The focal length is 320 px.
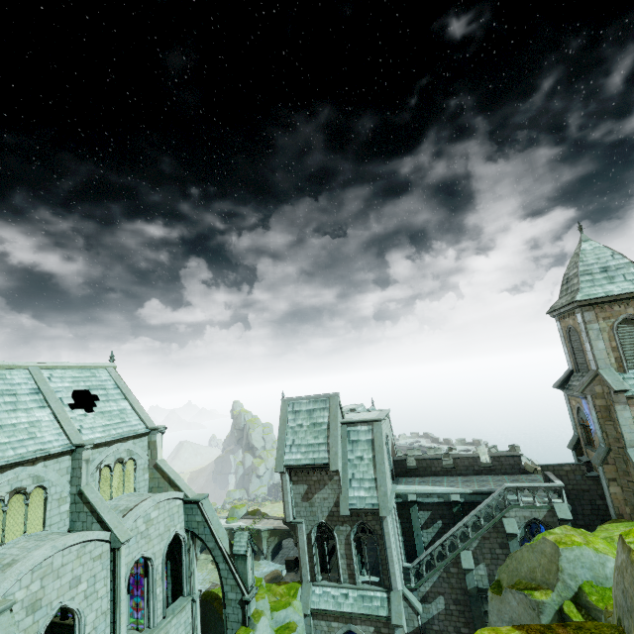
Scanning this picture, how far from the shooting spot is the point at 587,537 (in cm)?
1214

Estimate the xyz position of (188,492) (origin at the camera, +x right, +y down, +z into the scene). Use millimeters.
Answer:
(-9491, 13009, 23453)

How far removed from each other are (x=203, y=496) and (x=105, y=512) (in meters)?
6.41

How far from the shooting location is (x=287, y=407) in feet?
95.8

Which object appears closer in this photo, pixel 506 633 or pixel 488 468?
pixel 506 633

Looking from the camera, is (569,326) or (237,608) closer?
(237,608)

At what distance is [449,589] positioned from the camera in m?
22.3

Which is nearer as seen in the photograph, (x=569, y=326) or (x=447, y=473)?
(x=569, y=326)

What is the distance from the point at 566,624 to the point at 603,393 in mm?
21864

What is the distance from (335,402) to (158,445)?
48.1 feet

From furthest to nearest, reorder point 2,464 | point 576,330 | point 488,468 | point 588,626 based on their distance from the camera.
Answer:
1. point 488,468
2. point 576,330
3. point 2,464
4. point 588,626

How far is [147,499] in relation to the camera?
68.8 ft

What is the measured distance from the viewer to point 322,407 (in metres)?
28.1

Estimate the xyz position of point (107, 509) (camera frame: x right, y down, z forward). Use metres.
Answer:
(-12.44, 11.44, 18.83)

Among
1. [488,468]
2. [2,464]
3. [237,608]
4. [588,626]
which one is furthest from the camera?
[488,468]

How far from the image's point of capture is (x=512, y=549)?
69.4 feet

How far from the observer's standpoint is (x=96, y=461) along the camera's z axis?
21312 mm

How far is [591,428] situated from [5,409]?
127 ft

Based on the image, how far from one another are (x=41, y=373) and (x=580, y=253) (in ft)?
134

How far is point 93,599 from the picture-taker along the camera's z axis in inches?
656

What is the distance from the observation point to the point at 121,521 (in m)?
18.6

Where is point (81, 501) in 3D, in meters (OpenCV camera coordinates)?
(-14.18, 11.14, 19.11)

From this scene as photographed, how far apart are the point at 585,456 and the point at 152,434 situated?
33.8 m
